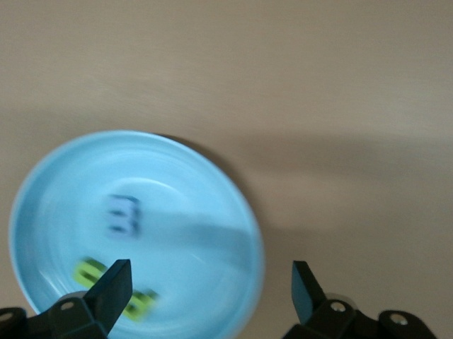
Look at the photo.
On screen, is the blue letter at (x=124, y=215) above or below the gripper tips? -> above
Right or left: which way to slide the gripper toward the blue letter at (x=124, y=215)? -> left
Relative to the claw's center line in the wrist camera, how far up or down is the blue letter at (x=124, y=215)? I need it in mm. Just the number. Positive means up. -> +20
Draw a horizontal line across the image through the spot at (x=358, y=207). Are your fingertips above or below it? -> below
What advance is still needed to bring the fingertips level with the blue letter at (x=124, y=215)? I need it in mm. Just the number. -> 66
